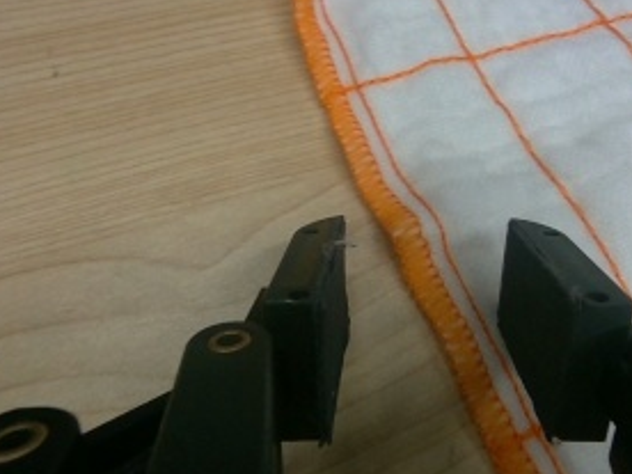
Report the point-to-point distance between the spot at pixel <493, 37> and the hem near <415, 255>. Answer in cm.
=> 7.6 cm
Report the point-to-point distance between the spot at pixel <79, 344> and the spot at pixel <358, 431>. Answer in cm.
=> 6.2 cm
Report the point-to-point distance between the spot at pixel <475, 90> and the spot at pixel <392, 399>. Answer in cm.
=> 8.6 cm
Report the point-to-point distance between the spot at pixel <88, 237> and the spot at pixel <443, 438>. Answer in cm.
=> 9.2 cm
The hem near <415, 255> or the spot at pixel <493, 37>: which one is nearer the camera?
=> The hem near <415, 255> is nearer the lens.
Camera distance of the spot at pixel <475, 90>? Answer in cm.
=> Around 13.4 cm.
